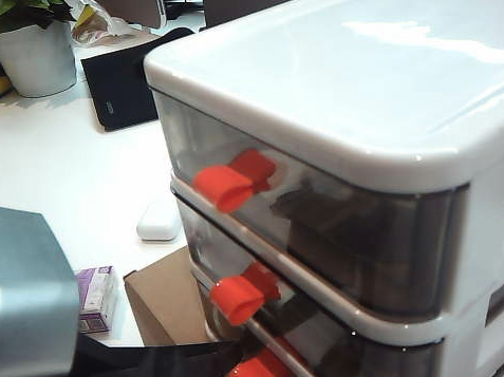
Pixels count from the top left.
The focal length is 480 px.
(1) Shift the hand to face the drawer near column 375, row 70: how much over and up or down?
Solution: Move 5.7 centimeters right and 3.4 centimeters up.
(2) Estimate how far from the lens the drawer near column 375, row 70 is.
Solution: 14.7 centimeters or so.
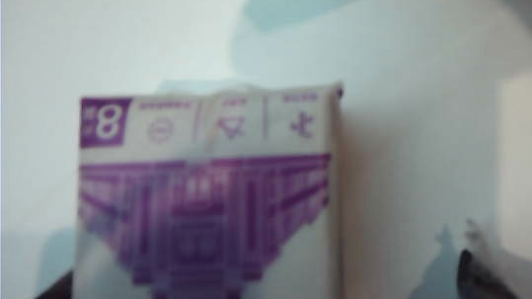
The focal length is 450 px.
(3) Shift the hand to face the pack: how much over and up or down?
Solution: Move 1.1 centimeters left and 2.4 centimeters up.
(4) Estimate how far from the lens the pack is.
Solution: 8.0 centimeters or so.
